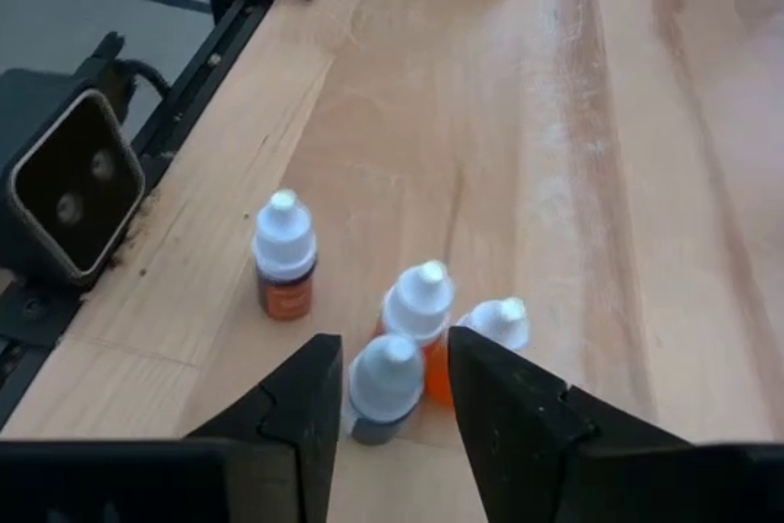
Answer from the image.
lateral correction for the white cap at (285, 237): left
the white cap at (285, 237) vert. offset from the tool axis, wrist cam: 2.0 cm up
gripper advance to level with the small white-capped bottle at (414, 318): 0.8 cm
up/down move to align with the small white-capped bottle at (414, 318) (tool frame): 0.3 cm up
